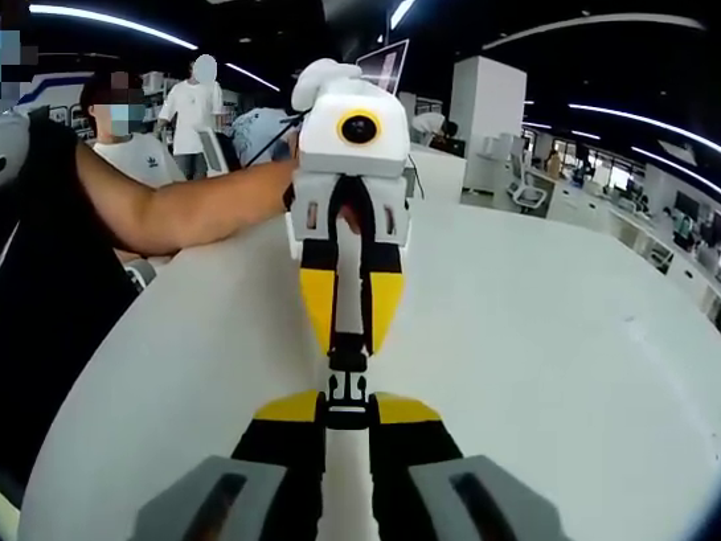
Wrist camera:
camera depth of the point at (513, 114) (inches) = 147.6
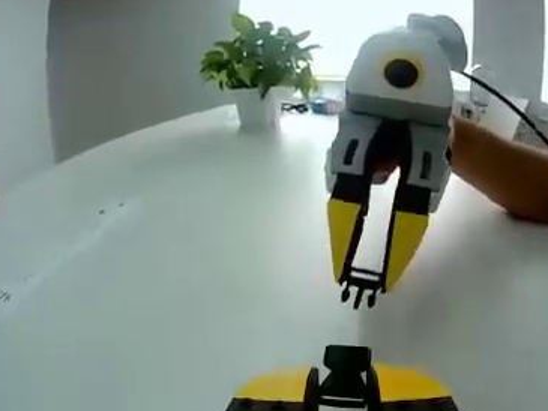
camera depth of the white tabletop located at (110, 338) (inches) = 8.0
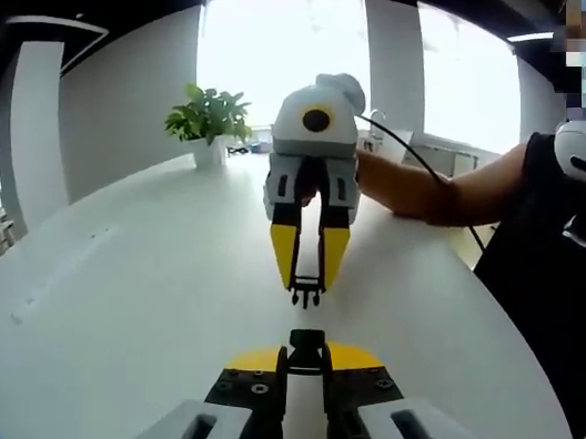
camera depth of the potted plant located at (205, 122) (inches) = 31.2
